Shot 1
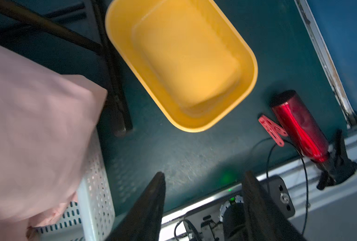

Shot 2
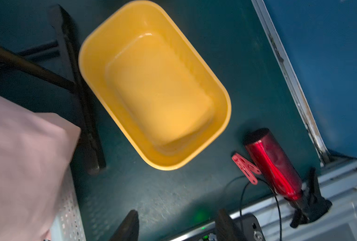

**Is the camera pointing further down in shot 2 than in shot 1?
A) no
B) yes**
A

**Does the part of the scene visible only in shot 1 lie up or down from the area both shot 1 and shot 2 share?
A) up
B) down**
B

